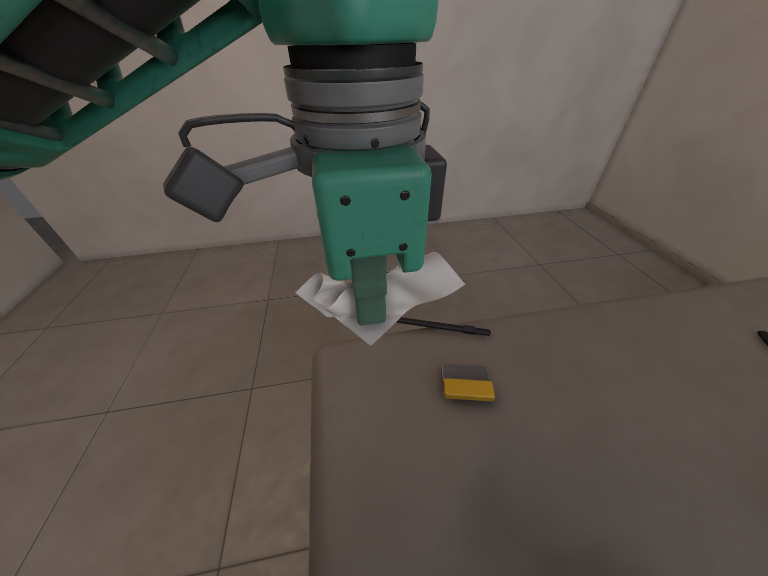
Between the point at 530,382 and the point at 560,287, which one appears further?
the point at 560,287

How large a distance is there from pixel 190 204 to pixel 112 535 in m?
1.282

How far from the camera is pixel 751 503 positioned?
0.937 feet

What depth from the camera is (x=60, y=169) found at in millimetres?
1605

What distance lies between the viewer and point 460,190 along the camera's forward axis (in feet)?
6.910

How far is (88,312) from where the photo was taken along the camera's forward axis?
1.574 meters

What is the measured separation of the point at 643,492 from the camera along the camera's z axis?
294mm

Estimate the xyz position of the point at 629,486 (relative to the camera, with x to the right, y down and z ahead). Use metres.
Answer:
(0.252, 0.204, 0.298)

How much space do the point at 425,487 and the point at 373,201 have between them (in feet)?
1.009

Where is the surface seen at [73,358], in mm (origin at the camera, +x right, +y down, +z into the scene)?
(-1438, 327, 1345)

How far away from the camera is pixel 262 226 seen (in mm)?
2020

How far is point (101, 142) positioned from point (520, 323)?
2.216m

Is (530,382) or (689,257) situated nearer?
(530,382)

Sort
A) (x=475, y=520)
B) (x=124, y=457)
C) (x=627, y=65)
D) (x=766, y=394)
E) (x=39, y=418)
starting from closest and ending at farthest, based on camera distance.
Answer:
(x=475, y=520)
(x=766, y=394)
(x=124, y=457)
(x=39, y=418)
(x=627, y=65)

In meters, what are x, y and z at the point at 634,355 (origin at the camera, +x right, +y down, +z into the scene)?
(0.361, 0.097, 0.418)

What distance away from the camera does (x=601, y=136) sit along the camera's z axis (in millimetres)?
2029

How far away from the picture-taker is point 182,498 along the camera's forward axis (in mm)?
925

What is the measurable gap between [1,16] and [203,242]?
222.8 cm

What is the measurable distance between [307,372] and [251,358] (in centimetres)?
28.2

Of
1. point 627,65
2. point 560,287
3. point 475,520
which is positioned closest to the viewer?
point 475,520

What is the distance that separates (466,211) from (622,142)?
3.744ft

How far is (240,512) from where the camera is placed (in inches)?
35.21

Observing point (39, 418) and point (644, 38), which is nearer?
point (39, 418)
